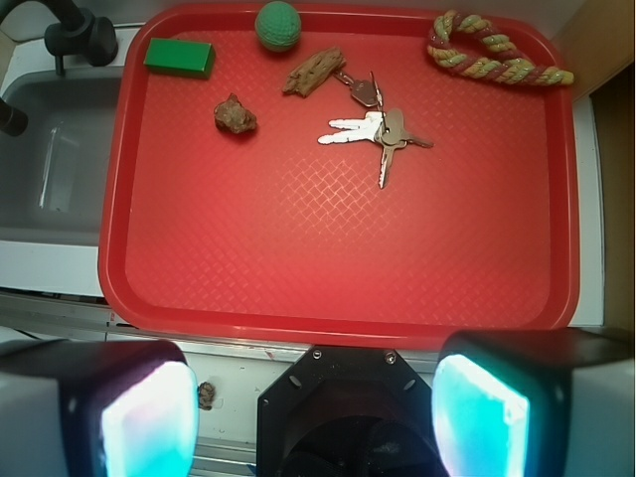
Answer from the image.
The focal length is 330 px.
### What's the as-the-crow-flies distance from the silver keys at 372,130 to the tray at 328,258?
approximately 120 mm

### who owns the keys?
Can't tell who owns them from the photo.

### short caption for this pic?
Small objects on a tray by a sink

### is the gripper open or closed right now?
Open

### From where this photo was taken, how far away is the surface at 178,295?
approximately 288 mm

### Depth reading at the tray at 328,258?
approximately 284 mm

